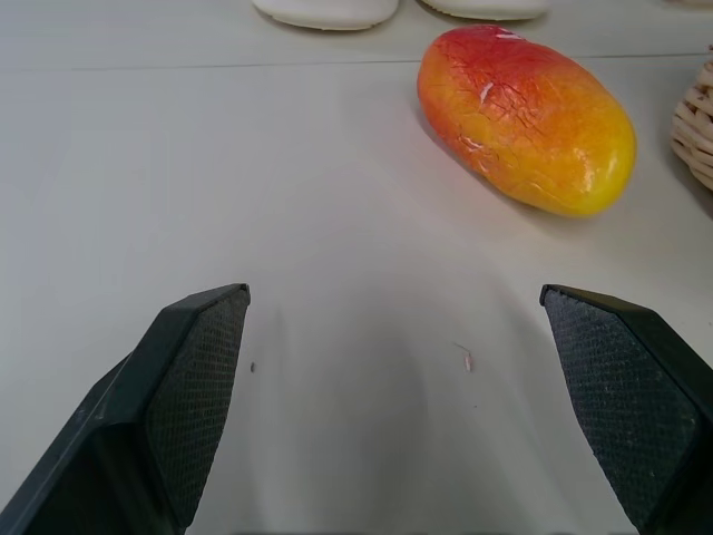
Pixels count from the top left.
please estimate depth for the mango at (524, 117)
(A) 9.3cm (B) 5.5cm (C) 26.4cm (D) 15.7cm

D

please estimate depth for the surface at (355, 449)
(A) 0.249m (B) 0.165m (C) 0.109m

C

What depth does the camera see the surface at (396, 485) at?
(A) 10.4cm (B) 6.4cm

A

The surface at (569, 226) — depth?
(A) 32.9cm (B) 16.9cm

B

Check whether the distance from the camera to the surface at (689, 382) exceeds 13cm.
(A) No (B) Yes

A

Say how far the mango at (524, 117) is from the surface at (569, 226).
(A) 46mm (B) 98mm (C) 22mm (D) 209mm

A

